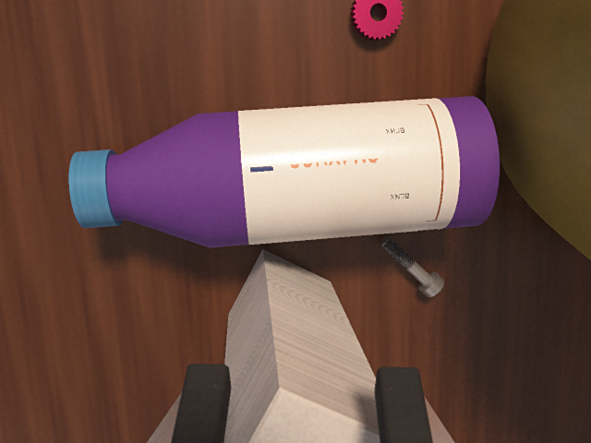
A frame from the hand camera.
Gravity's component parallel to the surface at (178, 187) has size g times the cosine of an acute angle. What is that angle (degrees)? 66
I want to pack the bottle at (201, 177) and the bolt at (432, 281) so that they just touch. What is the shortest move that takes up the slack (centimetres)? 1.3
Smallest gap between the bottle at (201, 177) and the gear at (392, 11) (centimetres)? 2.9
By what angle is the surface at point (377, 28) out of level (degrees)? 0
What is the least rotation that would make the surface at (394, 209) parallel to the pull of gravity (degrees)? 62
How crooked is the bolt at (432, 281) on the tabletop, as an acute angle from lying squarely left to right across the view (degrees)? 43
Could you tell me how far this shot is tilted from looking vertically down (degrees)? 14
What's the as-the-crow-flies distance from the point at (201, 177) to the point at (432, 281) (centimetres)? 12.4
